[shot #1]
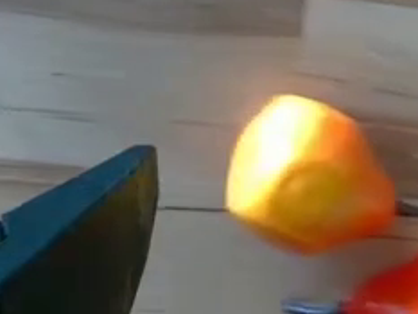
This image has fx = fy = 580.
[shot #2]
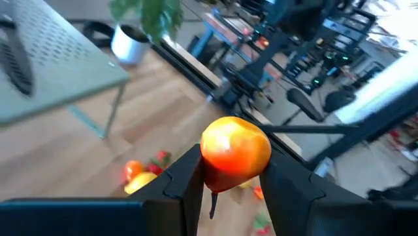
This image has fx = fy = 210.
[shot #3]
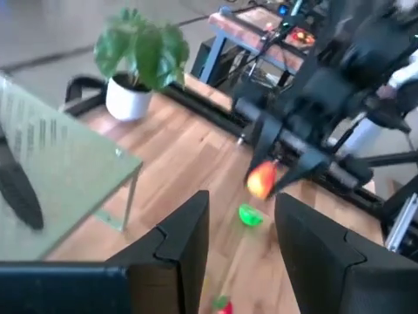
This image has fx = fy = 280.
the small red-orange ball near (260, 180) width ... 29 mm
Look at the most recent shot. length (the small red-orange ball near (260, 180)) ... 41 mm
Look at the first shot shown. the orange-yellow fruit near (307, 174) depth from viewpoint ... 103 mm
